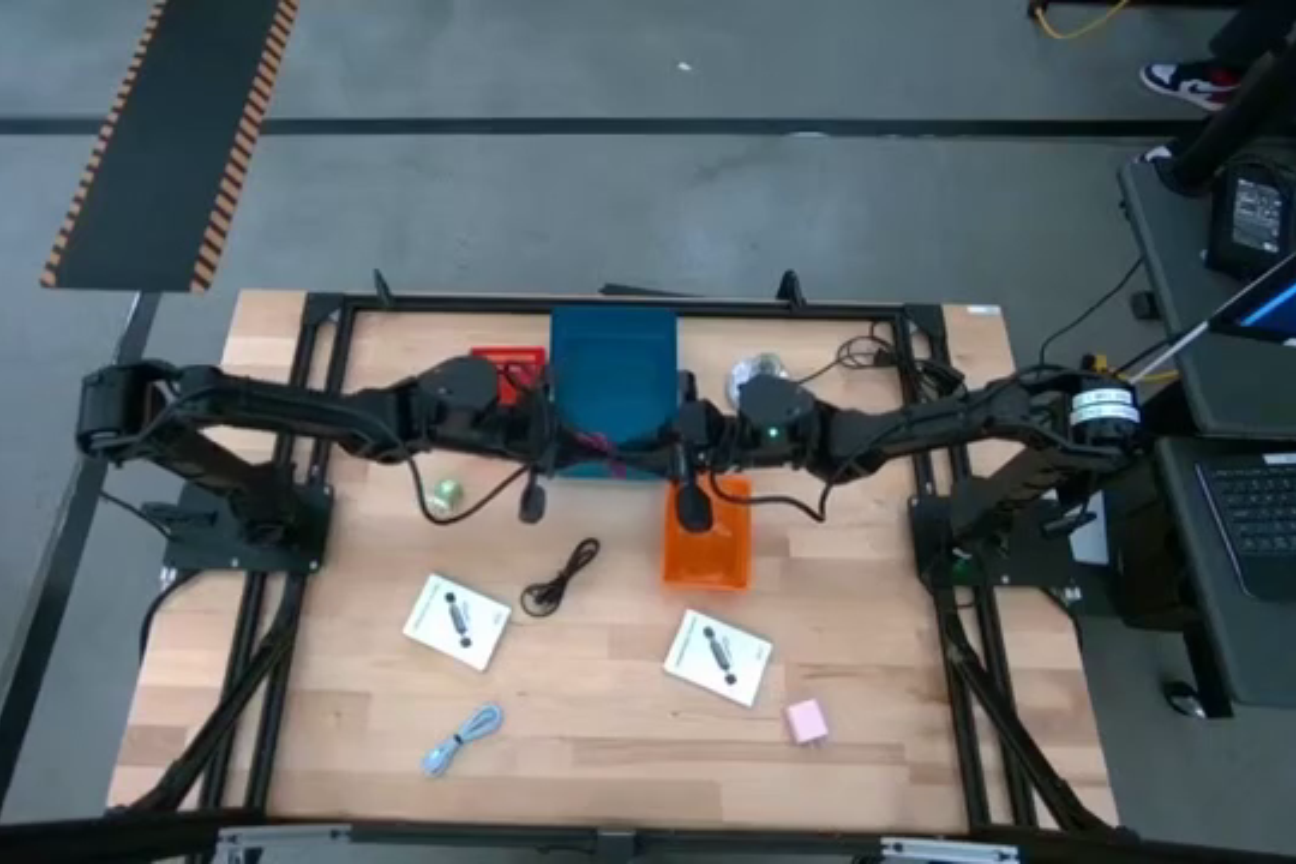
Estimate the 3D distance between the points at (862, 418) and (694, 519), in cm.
20.9
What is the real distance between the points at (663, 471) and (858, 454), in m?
0.22
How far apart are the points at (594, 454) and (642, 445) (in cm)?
6.5
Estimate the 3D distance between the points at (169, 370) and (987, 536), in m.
0.90
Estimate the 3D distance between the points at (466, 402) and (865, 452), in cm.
41.5
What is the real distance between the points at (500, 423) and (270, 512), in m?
0.31
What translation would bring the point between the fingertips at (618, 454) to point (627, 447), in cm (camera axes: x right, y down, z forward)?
1.1, -0.9, -0.7
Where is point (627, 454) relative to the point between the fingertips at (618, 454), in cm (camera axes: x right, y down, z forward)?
1.1, 0.0, -1.2
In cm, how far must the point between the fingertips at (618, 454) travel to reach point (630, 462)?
1.9
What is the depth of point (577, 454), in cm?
85.9
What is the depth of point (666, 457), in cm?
86.8
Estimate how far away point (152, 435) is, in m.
0.69
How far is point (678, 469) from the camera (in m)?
0.87
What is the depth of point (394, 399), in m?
0.81
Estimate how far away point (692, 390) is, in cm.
89.2
